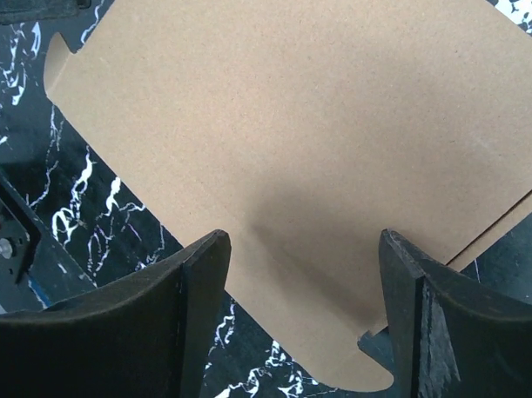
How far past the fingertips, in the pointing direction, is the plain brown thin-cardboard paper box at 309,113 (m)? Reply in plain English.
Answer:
The fingertips would draw level with the plain brown thin-cardboard paper box at 309,113 after a forward move of 0.045 m.
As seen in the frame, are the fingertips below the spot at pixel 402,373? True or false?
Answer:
False.
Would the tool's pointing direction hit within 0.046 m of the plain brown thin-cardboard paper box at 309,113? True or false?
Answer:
True.
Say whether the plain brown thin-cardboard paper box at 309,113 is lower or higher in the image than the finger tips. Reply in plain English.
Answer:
The plain brown thin-cardboard paper box at 309,113 is higher in the image.
